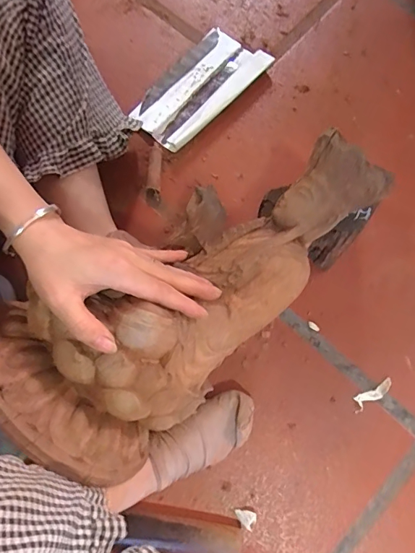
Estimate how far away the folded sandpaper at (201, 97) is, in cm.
65.7
